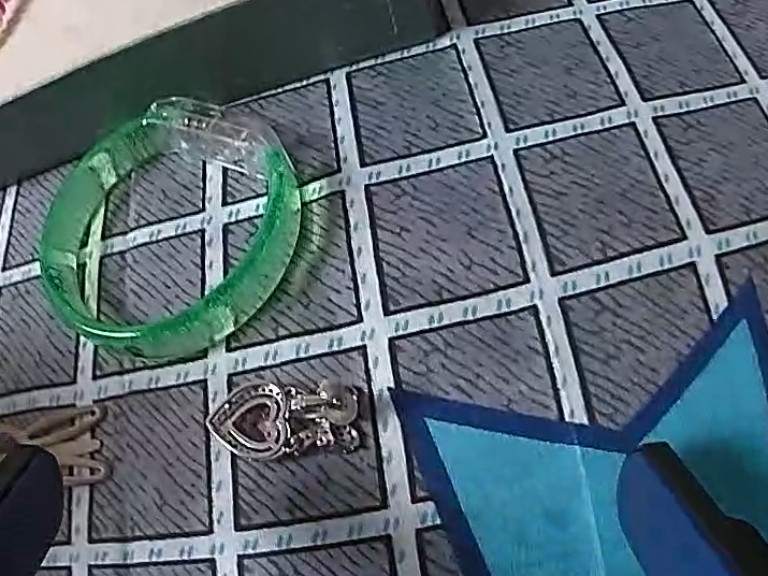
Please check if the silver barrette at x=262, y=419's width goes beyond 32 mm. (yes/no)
no
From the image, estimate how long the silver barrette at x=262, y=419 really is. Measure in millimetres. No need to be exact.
34 mm
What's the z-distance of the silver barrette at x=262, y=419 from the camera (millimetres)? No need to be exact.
146 mm
